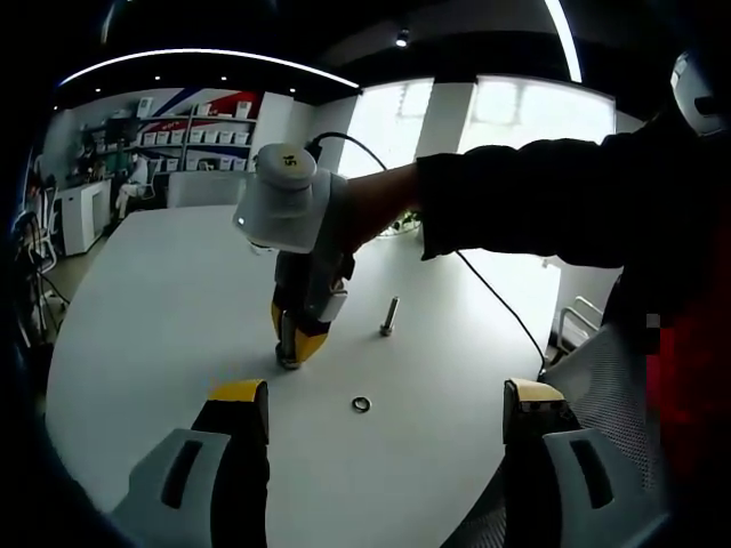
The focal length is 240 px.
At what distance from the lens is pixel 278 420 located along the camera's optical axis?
0.593 ft

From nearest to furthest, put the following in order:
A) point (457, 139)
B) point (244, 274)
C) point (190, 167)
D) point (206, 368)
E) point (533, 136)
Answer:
point (206, 368)
point (244, 274)
point (533, 136)
point (457, 139)
point (190, 167)

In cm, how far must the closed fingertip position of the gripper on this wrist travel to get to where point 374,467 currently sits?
11.2

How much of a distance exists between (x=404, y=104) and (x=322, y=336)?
4089mm

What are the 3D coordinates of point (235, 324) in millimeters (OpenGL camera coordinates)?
(-192, -59, -279)

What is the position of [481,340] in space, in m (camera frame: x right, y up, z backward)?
(0.183, -0.108, -0.399)

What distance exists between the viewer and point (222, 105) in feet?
9.708

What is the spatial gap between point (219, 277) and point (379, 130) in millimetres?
4022

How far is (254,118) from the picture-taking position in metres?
3.575

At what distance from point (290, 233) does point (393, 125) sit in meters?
4.024

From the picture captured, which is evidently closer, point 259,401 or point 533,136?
point 259,401

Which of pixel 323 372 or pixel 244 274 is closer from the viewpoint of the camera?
pixel 323 372

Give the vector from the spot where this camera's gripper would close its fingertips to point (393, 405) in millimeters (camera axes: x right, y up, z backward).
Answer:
(11, -75, -119)

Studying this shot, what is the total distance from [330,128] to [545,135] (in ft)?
13.166

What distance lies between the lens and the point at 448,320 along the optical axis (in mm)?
444

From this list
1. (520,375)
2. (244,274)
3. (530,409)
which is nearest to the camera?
(530,409)

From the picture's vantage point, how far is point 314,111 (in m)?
4.455

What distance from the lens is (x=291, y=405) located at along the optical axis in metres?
0.201

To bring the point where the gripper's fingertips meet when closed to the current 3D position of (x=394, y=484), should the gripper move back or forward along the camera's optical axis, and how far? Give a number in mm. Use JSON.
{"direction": "forward", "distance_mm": 34}

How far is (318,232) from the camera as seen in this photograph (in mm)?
170

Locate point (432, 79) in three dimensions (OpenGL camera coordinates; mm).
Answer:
(808, 3090, -2699)

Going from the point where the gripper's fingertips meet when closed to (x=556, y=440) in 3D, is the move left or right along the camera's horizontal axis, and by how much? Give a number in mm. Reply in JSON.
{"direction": "right", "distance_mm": 56}

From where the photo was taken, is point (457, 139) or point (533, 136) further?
point (457, 139)

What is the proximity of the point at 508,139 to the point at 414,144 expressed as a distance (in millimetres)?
1424

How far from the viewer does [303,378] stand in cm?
23.8

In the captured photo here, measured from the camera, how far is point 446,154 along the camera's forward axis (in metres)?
0.201

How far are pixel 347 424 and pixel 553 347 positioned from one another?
1.545 meters
